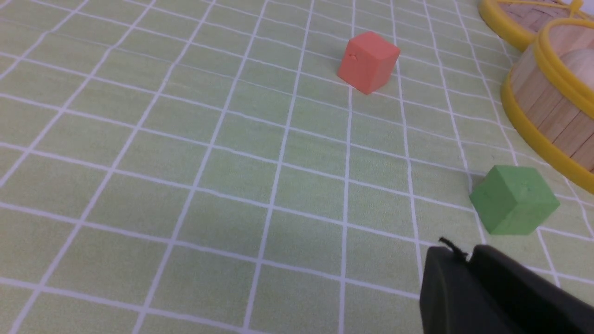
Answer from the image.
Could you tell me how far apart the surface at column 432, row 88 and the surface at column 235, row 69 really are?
About 193 millimetres
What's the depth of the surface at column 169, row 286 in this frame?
About 203 millimetres
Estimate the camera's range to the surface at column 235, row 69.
About 347 millimetres
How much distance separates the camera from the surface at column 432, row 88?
About 409 millimetres
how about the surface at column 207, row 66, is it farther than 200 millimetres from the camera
Yes
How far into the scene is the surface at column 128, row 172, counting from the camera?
About 245 millimetres
